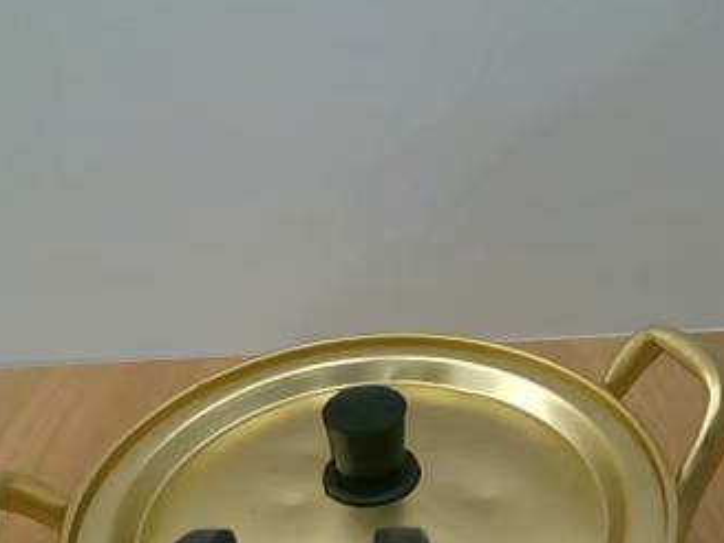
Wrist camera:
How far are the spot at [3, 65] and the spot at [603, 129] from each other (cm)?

26.7

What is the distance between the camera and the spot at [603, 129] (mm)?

386

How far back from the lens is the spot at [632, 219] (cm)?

40.4

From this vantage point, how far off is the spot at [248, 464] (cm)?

25.3

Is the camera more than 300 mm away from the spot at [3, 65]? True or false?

true

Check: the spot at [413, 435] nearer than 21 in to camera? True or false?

true

